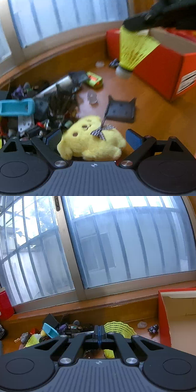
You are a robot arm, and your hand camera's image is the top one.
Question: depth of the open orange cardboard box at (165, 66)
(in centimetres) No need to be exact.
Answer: Roughly 21 centimetres.

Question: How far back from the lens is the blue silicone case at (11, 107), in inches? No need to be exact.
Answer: Roughly 7 inches.

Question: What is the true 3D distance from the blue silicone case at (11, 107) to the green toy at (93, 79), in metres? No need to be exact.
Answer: Roughly 0.22 metres.

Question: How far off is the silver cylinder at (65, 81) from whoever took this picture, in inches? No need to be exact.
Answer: Roughly 12 inches.

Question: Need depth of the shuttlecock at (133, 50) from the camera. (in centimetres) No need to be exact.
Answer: Roughly 14 centimetres.

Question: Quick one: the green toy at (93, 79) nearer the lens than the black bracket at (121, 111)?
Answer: Nope.

